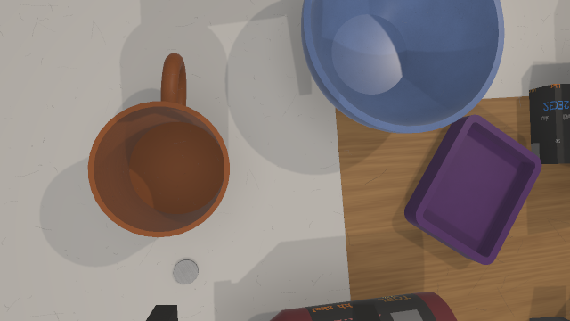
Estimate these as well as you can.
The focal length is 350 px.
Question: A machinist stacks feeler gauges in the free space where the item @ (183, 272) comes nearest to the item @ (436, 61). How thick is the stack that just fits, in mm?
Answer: 159

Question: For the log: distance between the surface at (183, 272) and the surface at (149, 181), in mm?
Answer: 74

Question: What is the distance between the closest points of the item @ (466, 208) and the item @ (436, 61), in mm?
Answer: 38

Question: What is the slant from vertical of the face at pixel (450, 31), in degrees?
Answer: 31

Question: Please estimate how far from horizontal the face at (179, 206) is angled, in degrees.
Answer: 0

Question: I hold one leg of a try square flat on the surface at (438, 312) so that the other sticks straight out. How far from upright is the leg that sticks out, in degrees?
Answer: 57

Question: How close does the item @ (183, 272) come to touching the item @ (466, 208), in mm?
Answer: 177

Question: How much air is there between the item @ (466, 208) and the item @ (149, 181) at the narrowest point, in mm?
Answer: 153

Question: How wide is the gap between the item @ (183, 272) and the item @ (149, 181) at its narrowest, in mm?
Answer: 33

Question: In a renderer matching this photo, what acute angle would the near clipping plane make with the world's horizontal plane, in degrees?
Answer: 10

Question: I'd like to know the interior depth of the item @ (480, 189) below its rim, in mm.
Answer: 13

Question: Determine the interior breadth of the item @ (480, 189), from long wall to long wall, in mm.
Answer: 70

